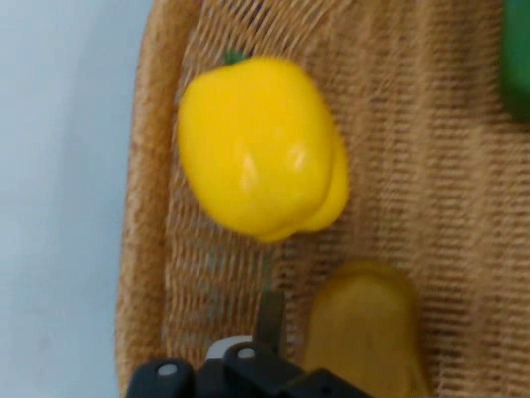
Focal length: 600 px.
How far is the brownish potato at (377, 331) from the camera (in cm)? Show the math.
Actual size ≈ 4.6 cm
Endpoints: (305, 342), (419, 325)
Size in the image = √((419 - 305)² + (342 - 325)²) = 115 px
Depth = focal length · actual size / size in the image = 600 · 4.6 / 115 = 24.0 cm
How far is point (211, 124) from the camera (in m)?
0.246
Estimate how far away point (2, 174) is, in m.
0.373
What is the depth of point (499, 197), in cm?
27.8
